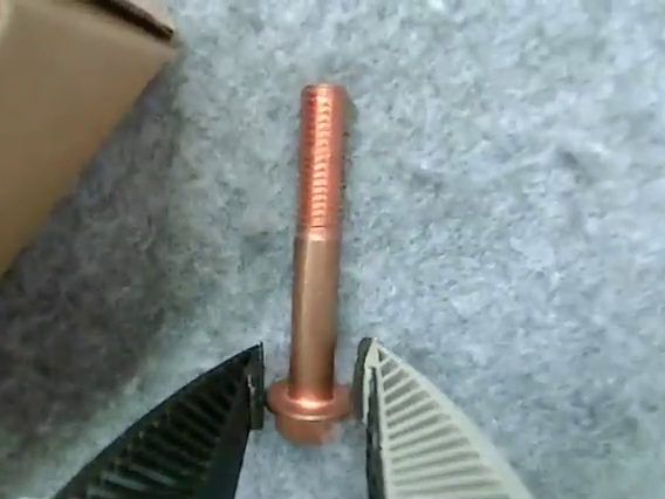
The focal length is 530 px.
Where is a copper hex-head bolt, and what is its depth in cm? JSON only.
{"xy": [307, 403], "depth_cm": 11.9}
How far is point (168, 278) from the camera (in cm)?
12.5
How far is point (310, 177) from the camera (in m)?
0.110
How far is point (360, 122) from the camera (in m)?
0.108
